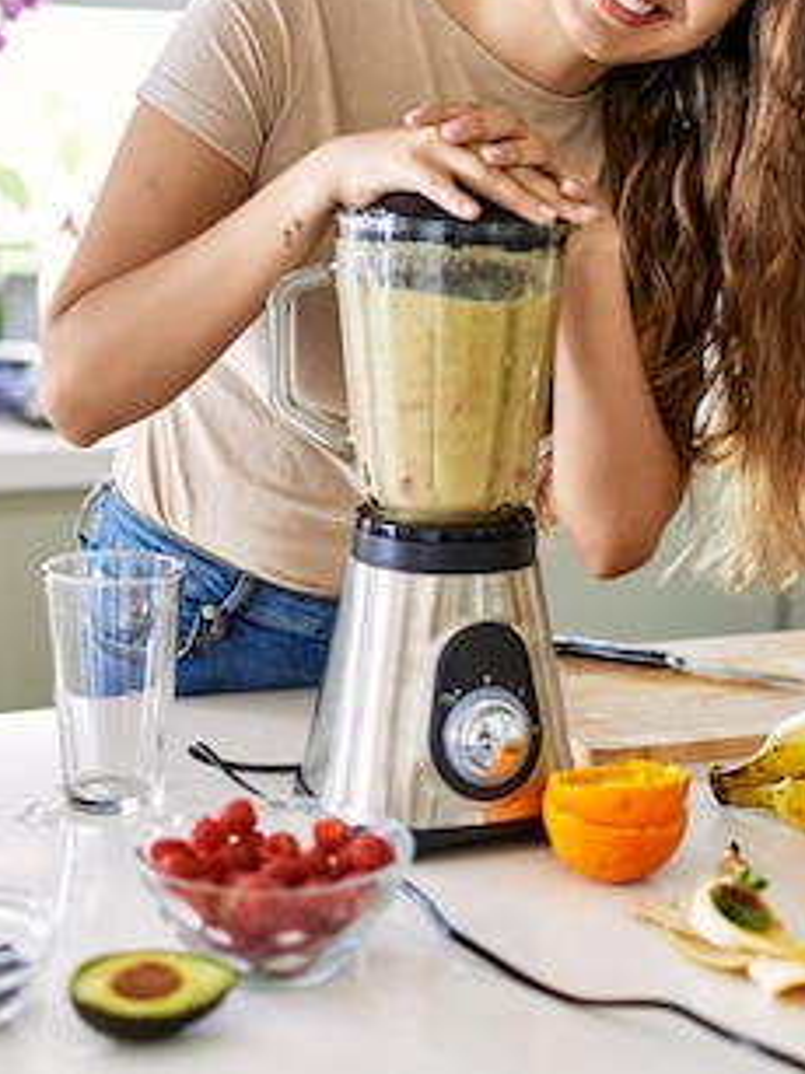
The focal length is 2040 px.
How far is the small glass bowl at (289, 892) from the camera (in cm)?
87.5
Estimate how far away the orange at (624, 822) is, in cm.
101.9
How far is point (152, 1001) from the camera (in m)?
0.84
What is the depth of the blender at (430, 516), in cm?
106.5
